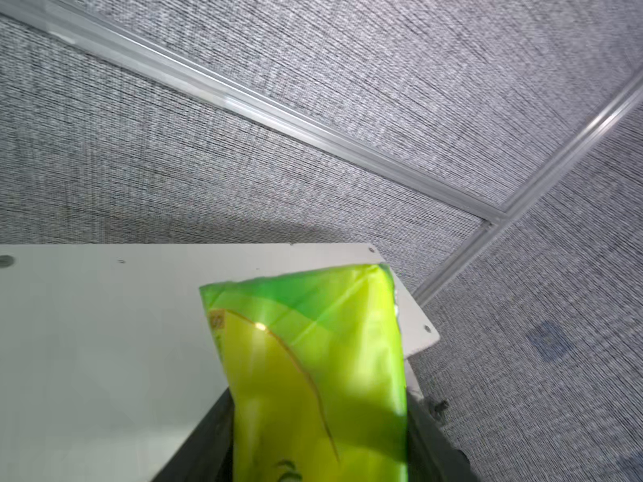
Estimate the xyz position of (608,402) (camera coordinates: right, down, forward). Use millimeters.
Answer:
(538, 284, 524)

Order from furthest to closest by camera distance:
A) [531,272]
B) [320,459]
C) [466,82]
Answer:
[531,272] → [466,82] → [320,459]

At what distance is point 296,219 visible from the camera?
24.64 inches

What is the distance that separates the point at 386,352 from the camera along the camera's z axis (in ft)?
0.244

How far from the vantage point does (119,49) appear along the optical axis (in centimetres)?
34.3

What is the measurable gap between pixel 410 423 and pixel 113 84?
1.626 feet

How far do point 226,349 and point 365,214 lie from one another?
24.44 inches

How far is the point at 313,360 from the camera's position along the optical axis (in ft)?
0.232

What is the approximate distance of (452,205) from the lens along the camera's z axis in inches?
28.18

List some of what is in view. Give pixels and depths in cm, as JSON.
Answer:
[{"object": "pack", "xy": [318, 368], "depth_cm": 7.1}]

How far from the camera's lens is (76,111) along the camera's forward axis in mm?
374

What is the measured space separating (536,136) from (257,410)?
0.806m

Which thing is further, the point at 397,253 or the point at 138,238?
the point at 397,253

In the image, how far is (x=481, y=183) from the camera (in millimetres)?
695

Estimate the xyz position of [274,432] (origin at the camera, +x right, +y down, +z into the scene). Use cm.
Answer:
(-1.2, 4.6, 6.7)

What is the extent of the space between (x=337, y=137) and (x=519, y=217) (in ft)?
1.779

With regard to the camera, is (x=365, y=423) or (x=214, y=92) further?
(x=214, y=92)

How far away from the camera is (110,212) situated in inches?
19.04
